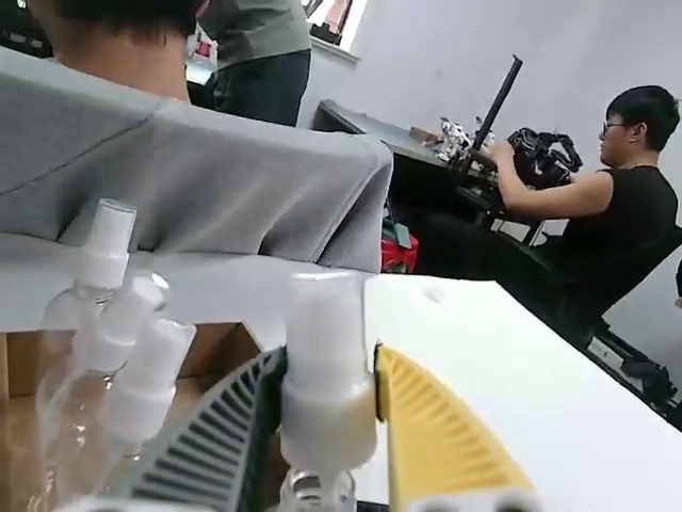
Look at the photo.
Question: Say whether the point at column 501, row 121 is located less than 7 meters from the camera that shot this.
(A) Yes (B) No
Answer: A

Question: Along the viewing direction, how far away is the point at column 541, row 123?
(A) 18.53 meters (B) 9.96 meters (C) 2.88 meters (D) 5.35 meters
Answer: C

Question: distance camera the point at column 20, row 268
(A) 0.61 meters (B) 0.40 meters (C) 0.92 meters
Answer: B

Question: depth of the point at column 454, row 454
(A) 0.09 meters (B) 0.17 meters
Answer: A

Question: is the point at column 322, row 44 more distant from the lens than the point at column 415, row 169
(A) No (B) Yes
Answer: B

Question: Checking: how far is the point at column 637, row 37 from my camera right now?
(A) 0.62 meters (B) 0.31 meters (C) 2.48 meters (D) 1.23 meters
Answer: C

